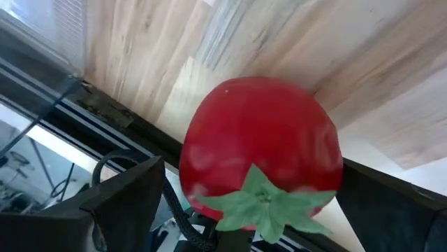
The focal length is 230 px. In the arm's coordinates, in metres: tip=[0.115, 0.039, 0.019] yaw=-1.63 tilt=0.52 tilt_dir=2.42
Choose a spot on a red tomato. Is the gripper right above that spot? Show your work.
Red tomato: at (262, 152)
Going straight down, the gripper lands at: (262, 121)
Error right in the picture ~ 0.008 m
Error up in the picture ~ 0.030 m, ignoring height (the point only appears below the landing spot because of the viewpoint)
Picture right, in the arm's axes = (cos(yaw), sin(yaw)) = (cos(-1.63), sin(-1.63)) = (-0.059, -0.998)
Picture up, in the arm's axes = (-sin(yaw), cos(yaw)) = (0.998, -0.059)
Move = error right * picture right + error up * picture up = 0.008 * (-0.059, -0.998) + 0.030 * (0.998, -0.059) = (0.029, -0.010) m
Target = tip + move = (0.115, 0.039) + (0.029, -0.010) = (0.144, 0.029) m
Length of the move = sqrt(0.029**2 + (-0.010)**2) = 0.031 m
Lined up (within 0.02 m)? 0.031 >= 0.02, so no
